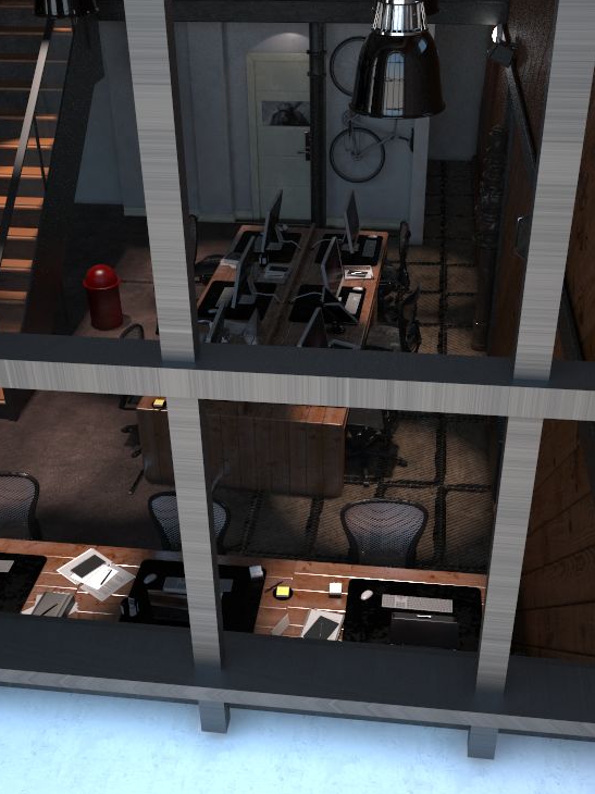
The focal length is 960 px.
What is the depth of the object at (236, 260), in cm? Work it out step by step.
Edge pixels: (221, 258), (251, 263)
True size ≈ 33.3 cm
Apparent size = √((251 - 221)² + (263 - 258)²) = 30 px
Depth = focal length × true size / apparent size = 960 × 33.3 / 30 = 1065.6 cm
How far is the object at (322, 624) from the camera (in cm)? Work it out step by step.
Edge pixels: (303, 623), (341, 627)
True size ≈ 23.3 cm
Apparent size = √((341 - 303)² + (627 - 623)²) = 38 px
Depth = focal length × true size / apparent size = 960 × 23.3 / 38 = 588.6 cm
